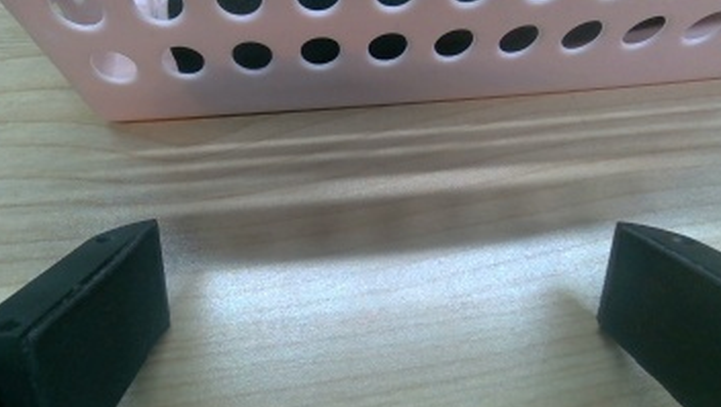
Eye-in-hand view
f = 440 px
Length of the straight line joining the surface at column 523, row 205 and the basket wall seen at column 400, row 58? Roughly 6 cm in a straight line.
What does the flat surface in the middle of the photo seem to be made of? Light-coloured wood
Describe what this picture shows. Two dark gripper fingers reach in from the lower corners over a light wood-grain surface, with the side of a pink perforated basket along the top.
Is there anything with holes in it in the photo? Yes, an object at the top has rows of holes in it.
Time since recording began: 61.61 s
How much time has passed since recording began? 61.61 s
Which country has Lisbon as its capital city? Portugal
